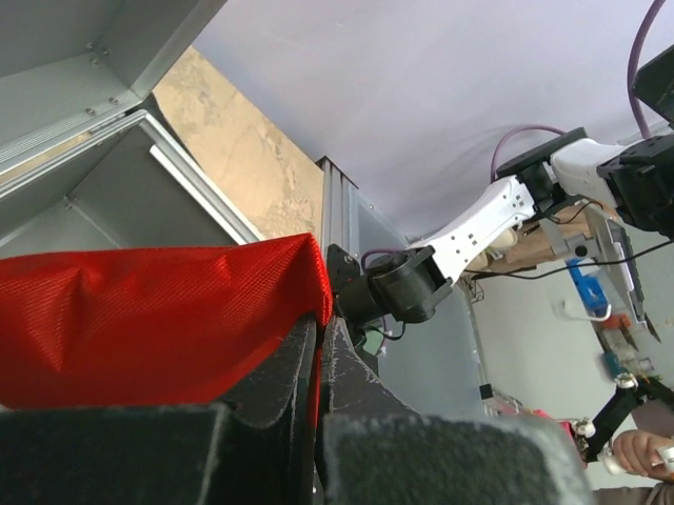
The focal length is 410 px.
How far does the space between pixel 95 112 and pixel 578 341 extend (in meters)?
2.667

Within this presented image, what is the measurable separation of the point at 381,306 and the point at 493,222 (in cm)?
18.5

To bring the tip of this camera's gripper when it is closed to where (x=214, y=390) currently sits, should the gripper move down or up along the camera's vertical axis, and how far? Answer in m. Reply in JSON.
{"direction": "down", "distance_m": 0.026}

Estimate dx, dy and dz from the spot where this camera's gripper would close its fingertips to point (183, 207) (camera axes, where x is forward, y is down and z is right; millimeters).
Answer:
(153, -60, -110)

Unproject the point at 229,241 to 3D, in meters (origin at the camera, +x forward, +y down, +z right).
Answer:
(0.310, -0.011, -0.087)

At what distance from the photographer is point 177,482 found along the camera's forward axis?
0.099 feet

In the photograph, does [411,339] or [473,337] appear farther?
[473,337]

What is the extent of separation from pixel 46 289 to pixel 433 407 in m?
0.637

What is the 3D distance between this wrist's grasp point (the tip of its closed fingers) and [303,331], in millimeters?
27

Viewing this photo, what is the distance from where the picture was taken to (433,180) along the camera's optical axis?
776 millimetres

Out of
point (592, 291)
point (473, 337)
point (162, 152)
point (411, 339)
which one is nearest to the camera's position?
point (162, 152)

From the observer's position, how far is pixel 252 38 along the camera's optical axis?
57.5 cm

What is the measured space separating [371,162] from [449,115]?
157 mm

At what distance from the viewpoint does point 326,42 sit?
0.582 m

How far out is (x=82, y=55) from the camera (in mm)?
241

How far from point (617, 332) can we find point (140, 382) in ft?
8.918

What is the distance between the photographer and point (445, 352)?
0.812m

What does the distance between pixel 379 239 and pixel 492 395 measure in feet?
1.362

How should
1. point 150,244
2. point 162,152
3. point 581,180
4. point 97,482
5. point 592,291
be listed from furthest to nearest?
point 592,291, point 581,180, point 150,244, point 162,152, point 97,482

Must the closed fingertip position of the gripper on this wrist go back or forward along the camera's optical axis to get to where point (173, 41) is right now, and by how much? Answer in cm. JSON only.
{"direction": "forward", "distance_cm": 9.1}

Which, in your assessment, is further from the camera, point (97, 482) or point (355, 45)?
point (355, 45)

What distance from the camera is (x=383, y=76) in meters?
0.621

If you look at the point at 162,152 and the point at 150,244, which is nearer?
the point at 162,152

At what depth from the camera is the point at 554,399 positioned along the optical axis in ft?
7.404

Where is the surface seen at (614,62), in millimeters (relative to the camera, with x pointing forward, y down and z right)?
(592, -282, 395)

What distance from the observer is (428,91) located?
0.638 metres

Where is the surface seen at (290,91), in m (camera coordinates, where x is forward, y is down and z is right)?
(0.636, -0.257, -0.083)
